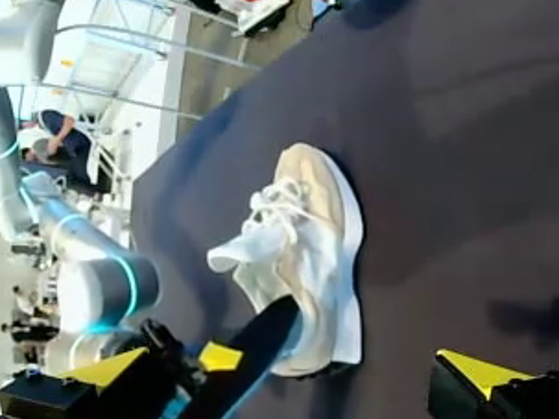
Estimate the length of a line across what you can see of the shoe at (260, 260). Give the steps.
True span ≈ 16.8 cm
Endpoints: (207, 260), (355, 260)
Span in pixels = 355 - 207 = 148 px
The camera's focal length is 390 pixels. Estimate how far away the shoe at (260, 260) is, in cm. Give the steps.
Depth = focal length · true span / span in pixels = 390 · 16.8 / 148 = 44.3 cm
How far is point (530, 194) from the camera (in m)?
0.309
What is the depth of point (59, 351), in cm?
49.3
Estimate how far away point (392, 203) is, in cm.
43.3
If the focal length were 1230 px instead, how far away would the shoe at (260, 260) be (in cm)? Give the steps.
Depth = focal length · true span / span in pixels = 1230 · 16.8 / 148 = 139.6 cm
